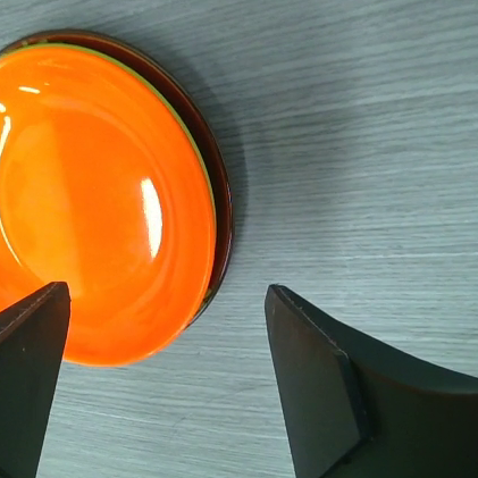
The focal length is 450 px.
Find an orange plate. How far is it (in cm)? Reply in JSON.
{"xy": [74, 179], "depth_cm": 21.4}
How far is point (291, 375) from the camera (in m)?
0.120
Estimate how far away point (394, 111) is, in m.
0.170
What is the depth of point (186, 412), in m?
0.258
